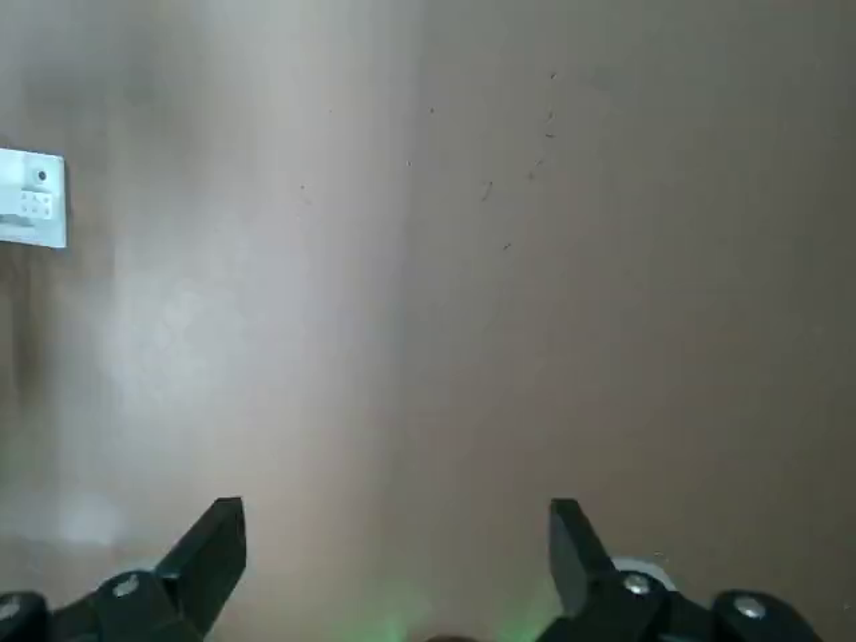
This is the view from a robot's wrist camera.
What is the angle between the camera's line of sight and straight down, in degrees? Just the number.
12
